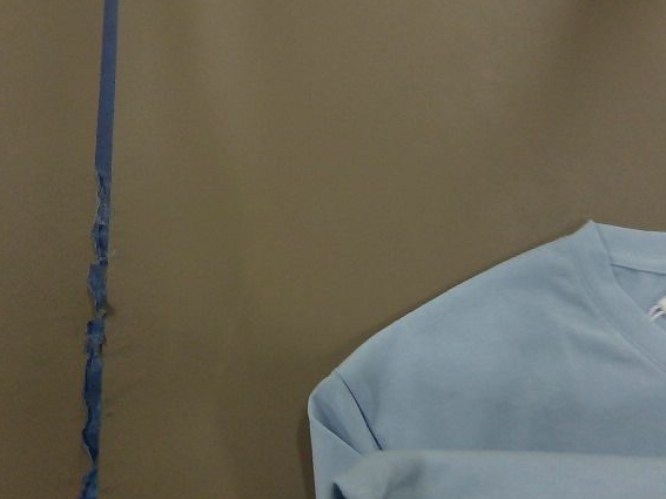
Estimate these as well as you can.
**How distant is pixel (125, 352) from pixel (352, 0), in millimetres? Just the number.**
263

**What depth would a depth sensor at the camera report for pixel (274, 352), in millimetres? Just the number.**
286

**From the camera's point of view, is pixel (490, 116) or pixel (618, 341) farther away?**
pixel (490, 116)

